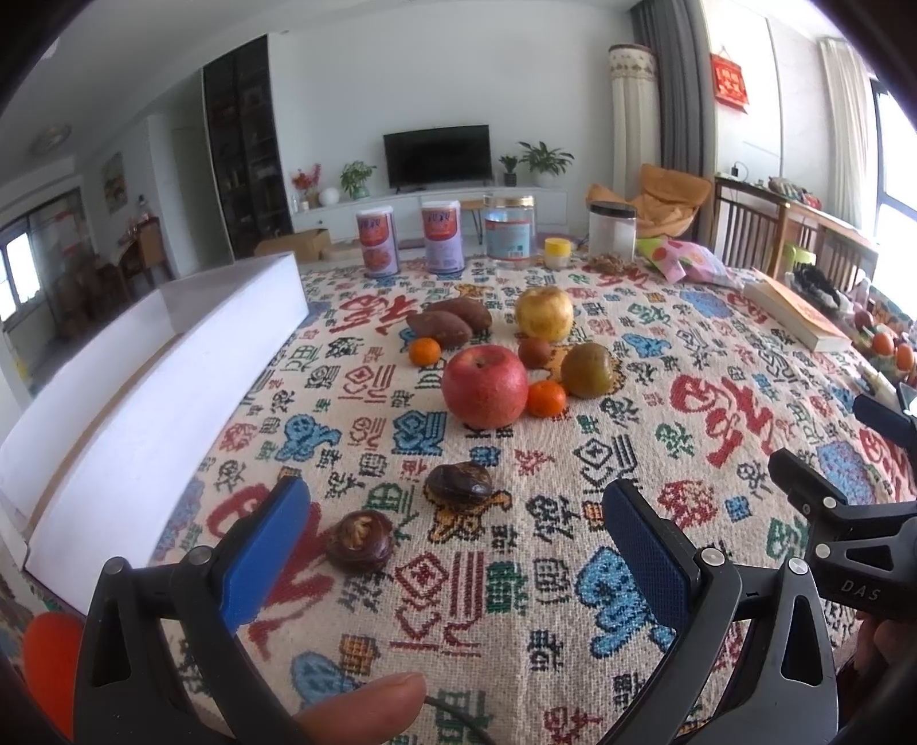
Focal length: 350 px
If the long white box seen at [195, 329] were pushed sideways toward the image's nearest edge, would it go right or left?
Left.
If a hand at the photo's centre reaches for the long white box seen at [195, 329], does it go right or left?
Left.
